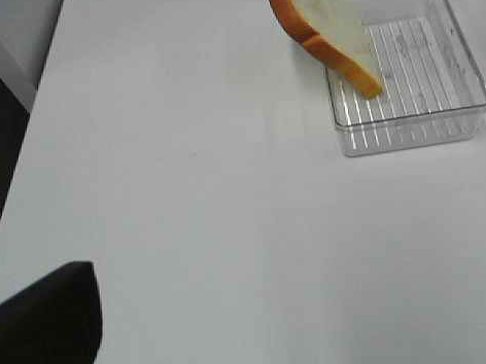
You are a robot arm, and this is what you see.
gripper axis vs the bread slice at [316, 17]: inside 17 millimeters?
No
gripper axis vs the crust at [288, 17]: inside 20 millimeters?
No
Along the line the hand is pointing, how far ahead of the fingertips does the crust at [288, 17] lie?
About 33.5 centimeters
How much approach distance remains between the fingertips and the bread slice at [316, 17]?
About 35.6 centimeters
